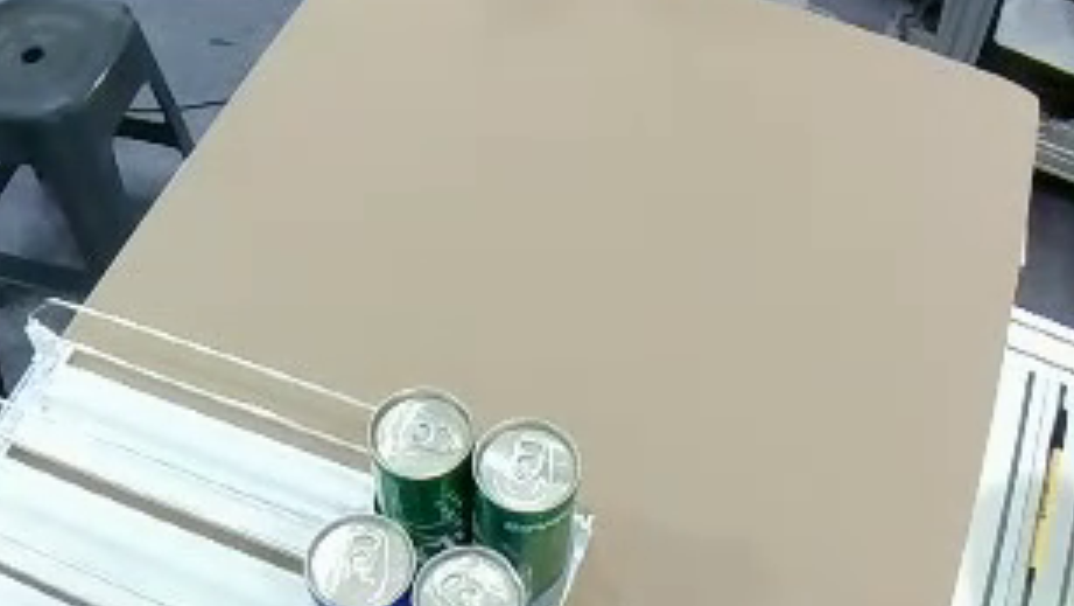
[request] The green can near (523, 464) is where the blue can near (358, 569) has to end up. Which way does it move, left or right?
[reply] right
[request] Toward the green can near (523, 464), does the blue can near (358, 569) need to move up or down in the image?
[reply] up
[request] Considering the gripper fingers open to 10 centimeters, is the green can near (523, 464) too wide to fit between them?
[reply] no
